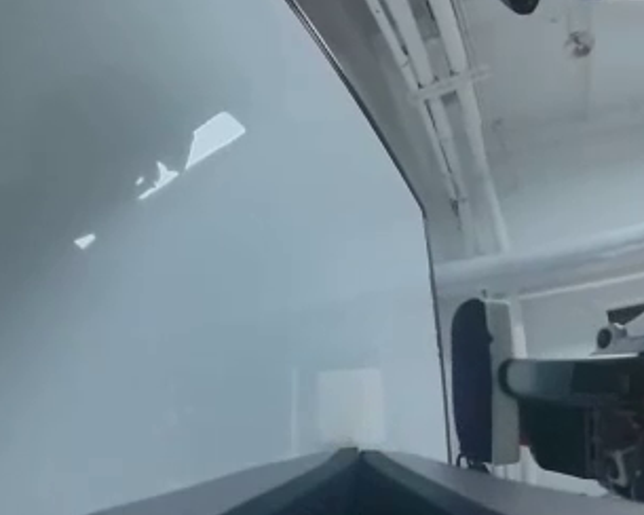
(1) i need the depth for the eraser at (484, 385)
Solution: Depth: 6.8 in.
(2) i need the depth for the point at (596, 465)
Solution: Depth: 5.9 in.
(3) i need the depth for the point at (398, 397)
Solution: Depth: 13.6 in.
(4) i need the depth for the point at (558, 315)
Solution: Depth: 71.5 in.
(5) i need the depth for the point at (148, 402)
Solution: Depth: 4.7 in.
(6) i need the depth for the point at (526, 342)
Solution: Depth: 72.3 in.
